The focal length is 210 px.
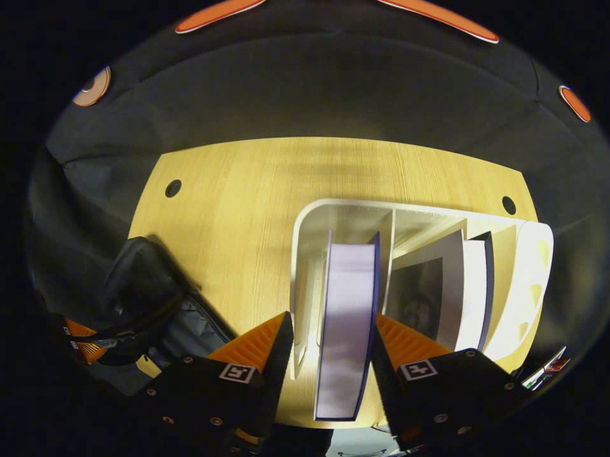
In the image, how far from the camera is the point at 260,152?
449 mm

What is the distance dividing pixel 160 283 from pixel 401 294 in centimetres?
43.0

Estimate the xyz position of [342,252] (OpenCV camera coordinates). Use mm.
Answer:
(26, 18, 136)

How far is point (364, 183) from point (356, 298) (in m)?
0.319

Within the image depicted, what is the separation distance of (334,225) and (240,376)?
19.9cm

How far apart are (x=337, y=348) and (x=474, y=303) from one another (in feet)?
0.334

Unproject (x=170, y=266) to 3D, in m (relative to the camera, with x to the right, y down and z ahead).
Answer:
(-0.288, 0.087, 0.359)

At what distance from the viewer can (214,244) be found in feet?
1.301

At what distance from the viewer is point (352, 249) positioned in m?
0.135

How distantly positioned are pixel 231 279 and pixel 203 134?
397mm

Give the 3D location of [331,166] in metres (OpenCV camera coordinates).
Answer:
(0.054, -0.149, 0.411)

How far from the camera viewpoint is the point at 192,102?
0.905 ft

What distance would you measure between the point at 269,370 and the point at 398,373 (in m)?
0.061

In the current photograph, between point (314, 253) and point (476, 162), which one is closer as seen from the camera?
point (314, 253)

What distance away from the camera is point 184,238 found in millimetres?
415

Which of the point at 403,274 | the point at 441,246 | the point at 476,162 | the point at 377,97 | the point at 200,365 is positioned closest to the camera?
the point at 200,365

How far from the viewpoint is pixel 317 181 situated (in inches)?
15.92

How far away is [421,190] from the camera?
0.365 metres

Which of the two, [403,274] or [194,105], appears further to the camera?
[194,105]

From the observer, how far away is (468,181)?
13.87 inches

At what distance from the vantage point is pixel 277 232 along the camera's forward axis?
0.382 metres

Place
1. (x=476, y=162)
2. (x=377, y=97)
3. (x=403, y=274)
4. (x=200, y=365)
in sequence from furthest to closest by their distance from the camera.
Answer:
(x=476, y=162) → (x=377, y=97) → (x=403, y=274) → (x=200, y=365)

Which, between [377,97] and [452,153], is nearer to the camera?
[377,97]
